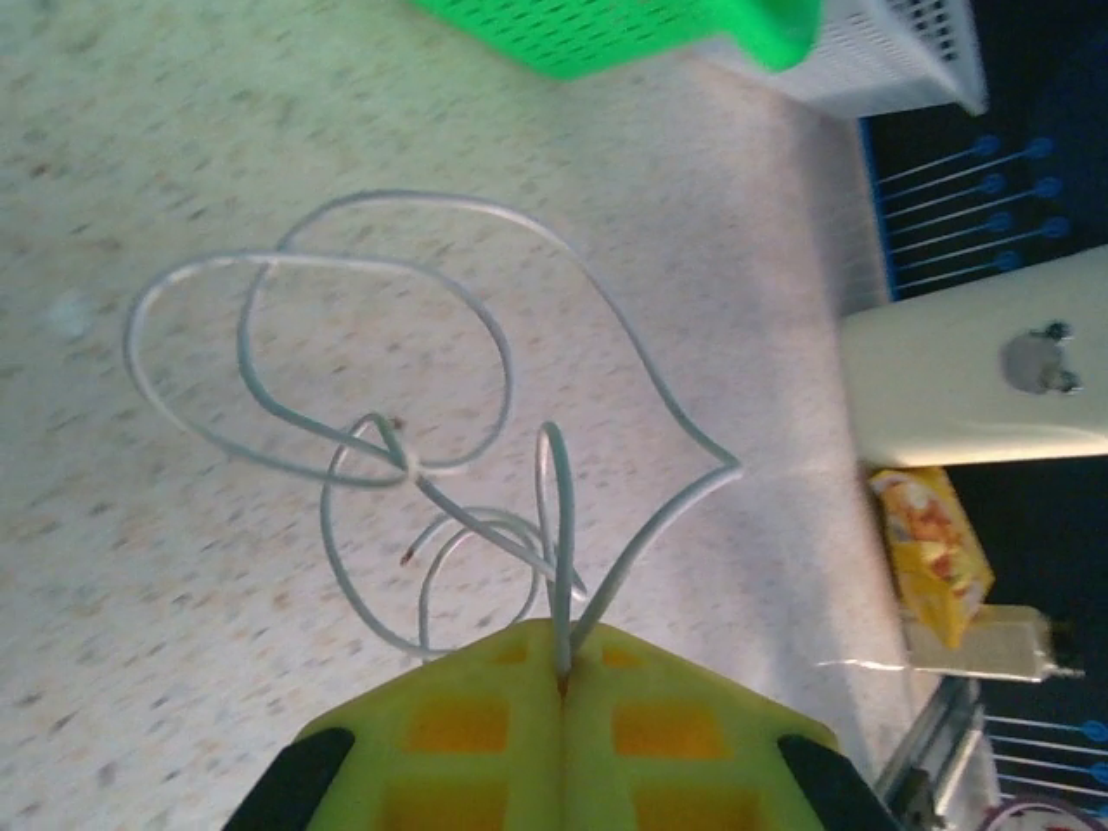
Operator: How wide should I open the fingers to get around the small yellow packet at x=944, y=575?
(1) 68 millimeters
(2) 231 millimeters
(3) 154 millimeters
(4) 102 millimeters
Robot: 1
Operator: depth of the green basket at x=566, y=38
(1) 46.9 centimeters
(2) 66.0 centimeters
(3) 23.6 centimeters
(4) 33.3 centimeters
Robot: 3
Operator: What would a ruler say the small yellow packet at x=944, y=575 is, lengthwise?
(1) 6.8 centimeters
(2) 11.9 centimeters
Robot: 2
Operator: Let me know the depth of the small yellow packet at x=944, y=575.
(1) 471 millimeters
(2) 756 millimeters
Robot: 1
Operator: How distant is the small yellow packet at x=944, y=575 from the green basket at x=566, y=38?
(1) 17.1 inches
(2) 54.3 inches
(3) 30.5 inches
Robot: 1
